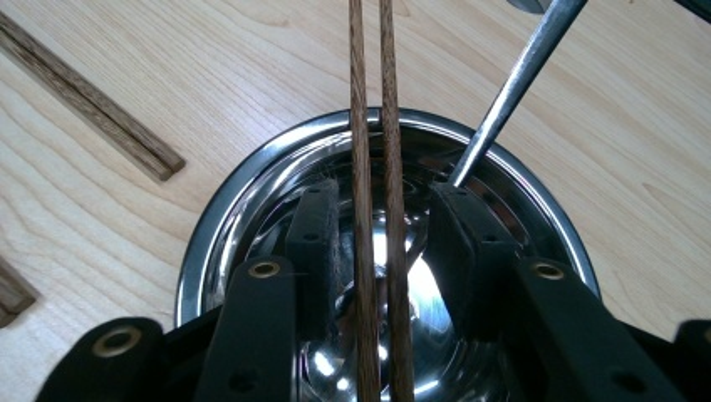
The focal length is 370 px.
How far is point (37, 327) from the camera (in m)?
0.139
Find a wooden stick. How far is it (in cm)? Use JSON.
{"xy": [366, 297], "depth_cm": 8.1}
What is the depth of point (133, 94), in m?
0.180
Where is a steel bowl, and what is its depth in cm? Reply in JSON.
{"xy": [304, 156], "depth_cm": 12.9}
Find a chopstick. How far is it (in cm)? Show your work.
Location: (131, 138)
Opposite edges: (75, 108), (93, 86)
Span in the image = sqrt((93 - 75)^2 + (108 - 86)^2) = 28 px
Actual span: about 1.3 cm
Depth = focal length * actual span / span in the image = 370 * 1.3 / 28 = 17.2 cm
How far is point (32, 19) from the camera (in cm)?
18.6
